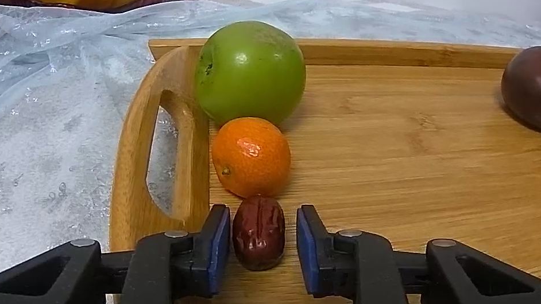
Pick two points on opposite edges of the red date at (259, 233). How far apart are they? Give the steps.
Physical size ≈ 3.0 cm
Edge pixels: (259, 195), (259, 271)
Size in pixels = 271 - 195 = 76 px
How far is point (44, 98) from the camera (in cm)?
27.1
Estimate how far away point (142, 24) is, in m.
0.357
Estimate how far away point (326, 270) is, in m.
0.099
